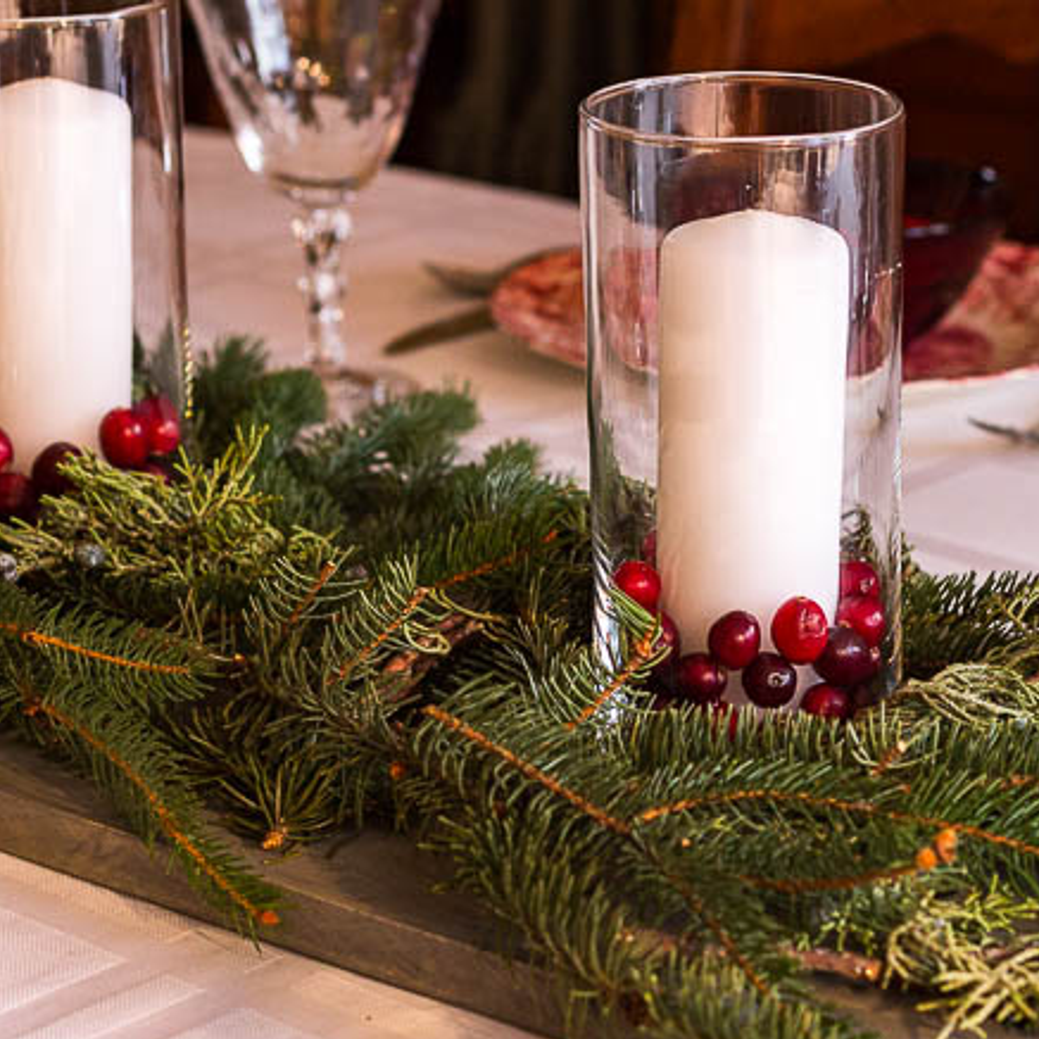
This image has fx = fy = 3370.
the decorative red plate at 961,345 vs the clear glass vase at 750,379 depth delta (metres)	0.534
the surface at 636,326 distance to camera (metres)	0.994
the tall white candle at 752,414 distance from lens (metres)	0.994
the clear glass vase at 750,379 ↔ the tall white candle at 752,414 distance (metres)	0.011
